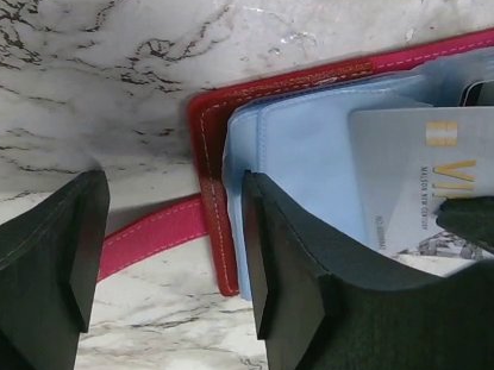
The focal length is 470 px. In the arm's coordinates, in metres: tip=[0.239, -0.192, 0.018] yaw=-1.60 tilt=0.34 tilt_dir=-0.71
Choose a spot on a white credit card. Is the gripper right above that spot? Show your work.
White credit card: pixel (419, 156)
Going straight down, the gripper lands at: (169, 169)
Offset right in the picture: about 0.082 m
Offset up in the picture: about 0.003 m
Picture right, in the arm's axes = (cos(yaw), sin(yaw)) = (cos(-1.60), sin(-1.60)) = (-0.029, -1.000)
Picture up, in the arm's axes = (-sin(yaw), cos(yaw)) = (1.000, -0.029)
Move = offset right * picture right + offset up * picture up = 0.082 * (-0.029, -1.000) + 0.003 * (1.000, -0.029) = (0.001, -0.082) m
New position = tip + move = (0.239, -0.192) + (0.001, -0.082) = (0.240, -0.274) m
Distance to move = sqrt(0.001^2 + (-0.082)^2) = 0.082 m
Lined up (within 0.02 m)? 0.082 >= 0.02, so no
